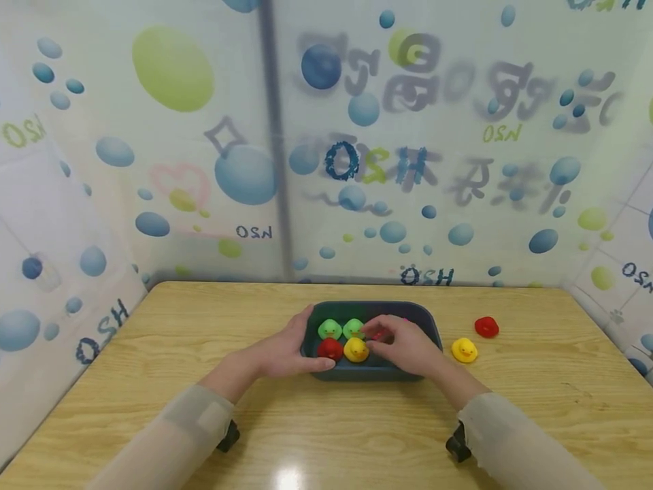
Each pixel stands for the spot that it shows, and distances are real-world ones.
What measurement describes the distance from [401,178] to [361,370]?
1.351 ft

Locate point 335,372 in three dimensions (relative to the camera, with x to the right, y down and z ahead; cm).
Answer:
(1.5, 24.6, 56.2)

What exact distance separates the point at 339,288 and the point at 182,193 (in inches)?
16.15

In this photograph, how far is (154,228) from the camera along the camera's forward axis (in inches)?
28.61

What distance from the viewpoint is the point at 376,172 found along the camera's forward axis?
2.100 ft

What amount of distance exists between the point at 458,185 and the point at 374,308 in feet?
1.076

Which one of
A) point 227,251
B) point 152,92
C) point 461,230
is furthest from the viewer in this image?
point 227,251

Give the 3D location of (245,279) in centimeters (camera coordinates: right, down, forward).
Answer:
(-19.9, 9.3, 81.9)

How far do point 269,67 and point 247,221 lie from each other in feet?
1.060

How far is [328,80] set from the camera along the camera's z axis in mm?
557

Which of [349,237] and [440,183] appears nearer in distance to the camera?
[440,183]

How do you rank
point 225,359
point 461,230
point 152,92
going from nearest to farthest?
point 225,359 → point 152,92 → point 461,230

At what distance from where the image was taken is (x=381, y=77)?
0.550m

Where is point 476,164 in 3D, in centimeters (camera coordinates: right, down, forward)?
(29.5, -17.7, 61.2)

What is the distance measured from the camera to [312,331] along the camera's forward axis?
637 mm

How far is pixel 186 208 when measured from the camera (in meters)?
0.698

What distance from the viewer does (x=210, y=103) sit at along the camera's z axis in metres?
0.566

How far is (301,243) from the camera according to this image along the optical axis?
0.746 meters

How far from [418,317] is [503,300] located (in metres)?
0.262

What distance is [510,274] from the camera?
0.737m

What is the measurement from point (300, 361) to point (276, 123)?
44.6cm

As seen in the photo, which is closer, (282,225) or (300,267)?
(282,225)

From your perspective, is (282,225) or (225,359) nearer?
(225,359)
